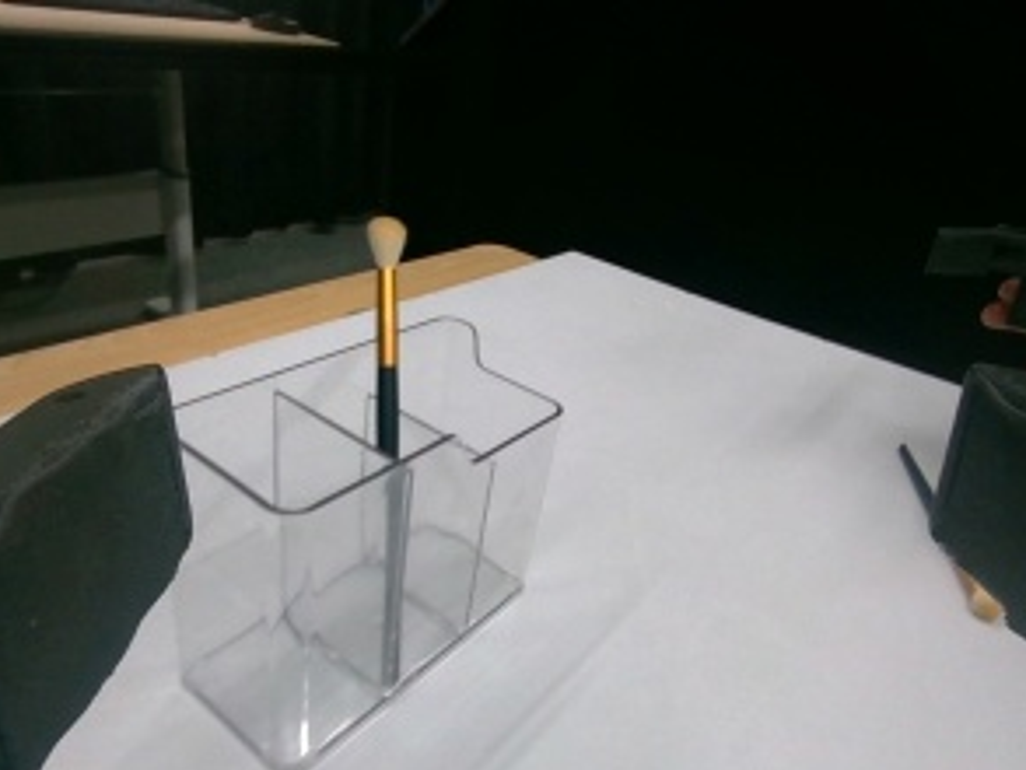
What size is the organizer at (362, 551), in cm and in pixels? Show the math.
True span ≈ 14.5 cm
Opposite edges: (180, 640), (501, 375)
Apparent span = √((501 - 180)² + (640 - 375)²) = 416 px
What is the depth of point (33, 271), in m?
2.022
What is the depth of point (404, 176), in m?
1.591
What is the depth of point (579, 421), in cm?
45.7
